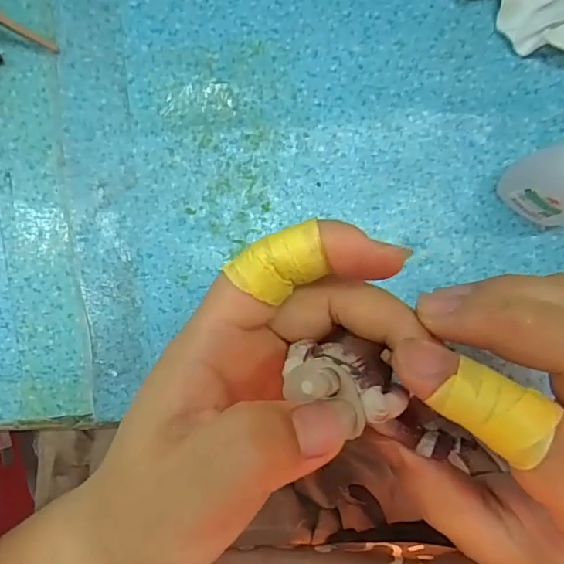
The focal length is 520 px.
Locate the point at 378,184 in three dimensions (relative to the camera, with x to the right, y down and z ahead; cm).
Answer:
(4.5, -4.5, 24.9)

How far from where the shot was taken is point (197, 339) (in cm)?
15.0

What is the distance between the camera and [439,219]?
24.9cm

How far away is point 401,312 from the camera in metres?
0.155

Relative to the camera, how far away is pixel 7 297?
0.792ft

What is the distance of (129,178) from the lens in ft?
0.804

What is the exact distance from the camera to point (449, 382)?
0.132 metres

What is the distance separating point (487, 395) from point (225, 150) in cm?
16.6

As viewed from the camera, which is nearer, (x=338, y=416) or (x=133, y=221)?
(x=338, y=416)

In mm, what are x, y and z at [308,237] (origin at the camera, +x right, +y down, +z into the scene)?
(7, -12, 146)

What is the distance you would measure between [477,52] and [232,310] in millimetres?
183

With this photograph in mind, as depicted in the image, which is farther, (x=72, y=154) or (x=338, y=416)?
(x=72, y=154)

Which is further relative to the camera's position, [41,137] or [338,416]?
[41,137]

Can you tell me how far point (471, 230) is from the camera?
9.81 inches

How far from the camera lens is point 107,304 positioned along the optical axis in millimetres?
243

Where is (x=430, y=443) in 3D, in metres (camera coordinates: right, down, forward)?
(0.044, 0.049, 0.155)

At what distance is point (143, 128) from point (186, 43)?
0.044 meters

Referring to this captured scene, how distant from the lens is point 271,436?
11.8 cm

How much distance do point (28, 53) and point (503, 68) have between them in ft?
0.719

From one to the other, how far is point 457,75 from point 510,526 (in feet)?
0.632

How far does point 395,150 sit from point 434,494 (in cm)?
15.4
